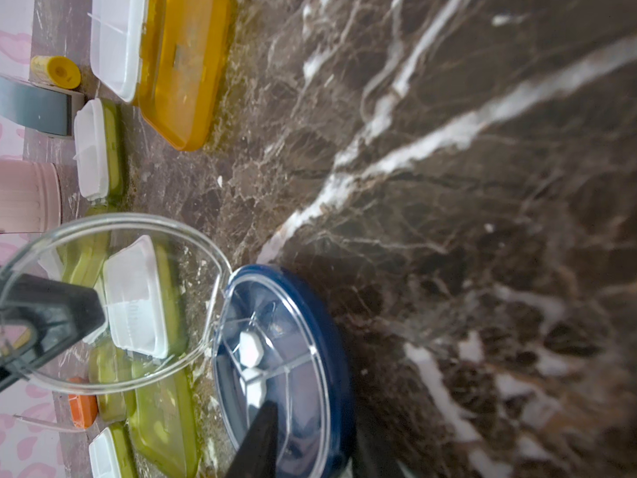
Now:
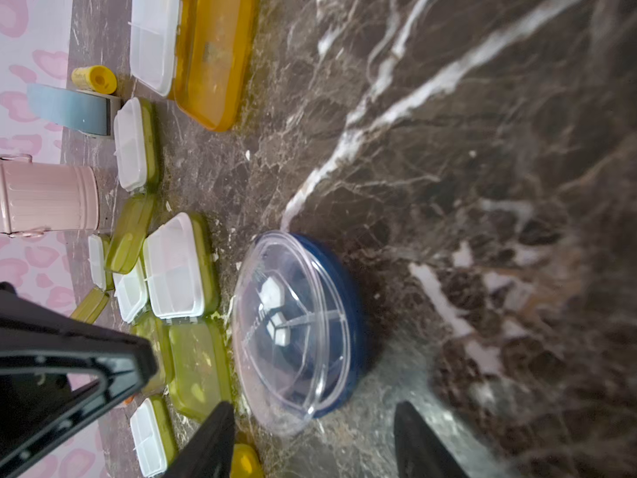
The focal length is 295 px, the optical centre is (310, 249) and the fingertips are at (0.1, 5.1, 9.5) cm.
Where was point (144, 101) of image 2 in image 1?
[108, 102]
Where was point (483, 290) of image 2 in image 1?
[495, 394]
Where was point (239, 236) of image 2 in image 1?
[210, 271]
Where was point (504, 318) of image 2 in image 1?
[520, 432]
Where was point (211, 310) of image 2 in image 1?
[176, 349]
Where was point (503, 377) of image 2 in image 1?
out of view
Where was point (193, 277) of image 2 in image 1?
[155, 310]
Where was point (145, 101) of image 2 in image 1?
[109, 103]
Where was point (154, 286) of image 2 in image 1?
[113, 314]
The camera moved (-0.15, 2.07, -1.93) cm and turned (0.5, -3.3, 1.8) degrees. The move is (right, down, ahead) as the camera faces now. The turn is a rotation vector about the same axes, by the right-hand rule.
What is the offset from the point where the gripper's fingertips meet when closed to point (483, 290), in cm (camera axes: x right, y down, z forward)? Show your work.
Same point in image 1: (495, 394)
Lens distortion: small
Without the rotation = (495, 394) rotated by (-0.5, 3.3, -1.8) degrees = (525, 397)
Parallax in y = 397 - 290 = 107 px
Pixels from centre = 397 - 249 = 148 px
Depth = (focal length * move down - pixels from centre * move ahead) / parallax = (295 * 2.07 - 148 * (-1.93)) / 107 = (610.65 - (-285.64)) / 107 = 896.29 / 107 = 8.4 cm
Right of the camera = (x - centre x) * depth / focal length = (483 - 310) * 8.4 / 295 = 4.9 cm
Down from the camera = (y - centre y) * depth / focal length = (290 - 249) * 8.4 / 295 = 1.2 cm
From the fingertips = (right, down, depth) - fingertips = (4.9, 1.2, 8.4) - (0.1, 5.1, 9.5) = (4.8, -3.9, -1.1) cm
Between the fingers? no
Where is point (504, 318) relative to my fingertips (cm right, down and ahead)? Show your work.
Same point in image 1: (520, 432)
Lens distortion: small
Without the rotation = (520, 432) rotated by (-0.5, 3.3, -1.8) degrees = (554, 437)
Parallax in y = 437 - 318 = 119 px
Pixels from centre = 437 - 249 = 188 px
Depth = (focal length * move down - pixels from centre * move ahead) / parallax = (295 * 2.07 - 188 * (-1.93)) / 119 = (610.65 - (-362.84)) / 119 = 973.49 / 119 = 8.2 cm
Right of the camera = (x - centre x) * depth / focal length = (504 - 310) * 8.2 / 295 = 5.4 cm
Down from the camera = (y - centre y) * depth / focal length = (318 - 249) * 8.2 / 295 = 1.9 cm
From the fingertips = (right, down, depth) - fingertips = (5.4, 1.9, 8.2) - (0.1, 5.1, 9.5) = (5.3, -3.2, -1.3) cm
Between the fingers? no
